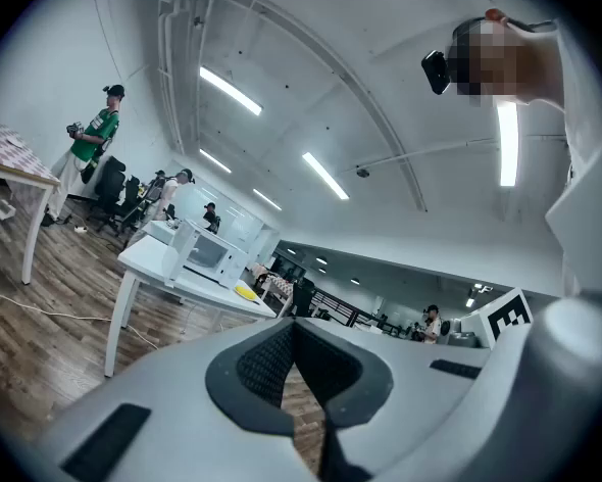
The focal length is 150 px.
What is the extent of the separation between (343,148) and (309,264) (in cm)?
441.3

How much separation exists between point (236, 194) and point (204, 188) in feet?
4.051

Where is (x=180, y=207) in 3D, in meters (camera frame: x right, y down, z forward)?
(-4.330, -1.220, 4.588)

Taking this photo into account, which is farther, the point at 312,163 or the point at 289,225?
the point at 289,225

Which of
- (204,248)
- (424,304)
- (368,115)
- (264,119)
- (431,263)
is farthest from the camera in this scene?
(424,304)

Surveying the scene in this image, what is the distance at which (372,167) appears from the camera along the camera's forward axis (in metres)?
2.905

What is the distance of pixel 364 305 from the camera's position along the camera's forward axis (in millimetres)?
5251

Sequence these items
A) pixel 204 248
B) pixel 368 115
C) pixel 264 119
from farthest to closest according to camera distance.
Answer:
pixel 264 119 > pixel 368 115 > pixel 204 248

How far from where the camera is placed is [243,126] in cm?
352.1

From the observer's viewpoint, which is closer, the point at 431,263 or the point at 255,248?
the point at 431,263

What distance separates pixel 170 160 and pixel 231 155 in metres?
2.295

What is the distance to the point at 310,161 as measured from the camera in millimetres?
2505

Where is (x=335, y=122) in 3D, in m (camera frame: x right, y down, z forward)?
(0.649, -2.188, 2.417)

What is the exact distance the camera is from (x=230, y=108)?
9.917 ft

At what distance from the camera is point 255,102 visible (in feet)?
5.773

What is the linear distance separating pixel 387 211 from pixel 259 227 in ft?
15.041

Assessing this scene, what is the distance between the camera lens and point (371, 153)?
2.643 meters

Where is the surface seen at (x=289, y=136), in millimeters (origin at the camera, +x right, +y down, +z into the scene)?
(-258, -2519, 3294)

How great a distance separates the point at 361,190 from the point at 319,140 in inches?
62.73

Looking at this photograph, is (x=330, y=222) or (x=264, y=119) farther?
(x=330, y=222)

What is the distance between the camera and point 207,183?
5.005 meters

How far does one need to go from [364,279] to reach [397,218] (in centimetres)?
290.1

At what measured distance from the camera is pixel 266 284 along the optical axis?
148.94 inches
